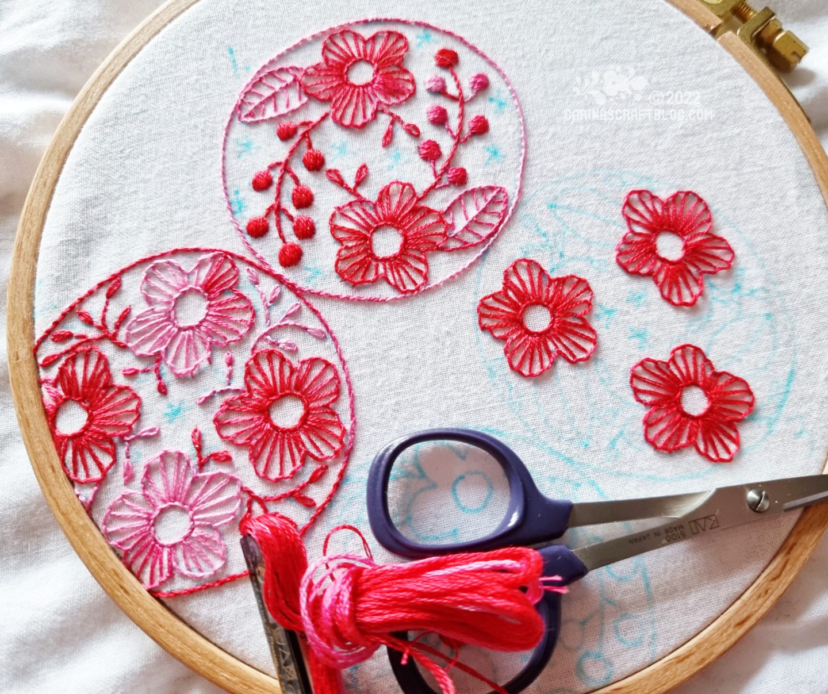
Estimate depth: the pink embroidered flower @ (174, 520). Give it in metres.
~0.205 metres
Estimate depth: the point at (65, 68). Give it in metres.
~0.257 metres
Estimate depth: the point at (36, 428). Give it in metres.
~0.208 metres
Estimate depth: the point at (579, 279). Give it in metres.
~0.218 metres
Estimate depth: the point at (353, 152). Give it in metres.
~0.222 metres
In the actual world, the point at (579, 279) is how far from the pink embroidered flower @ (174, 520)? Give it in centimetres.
~8.2 centimetres
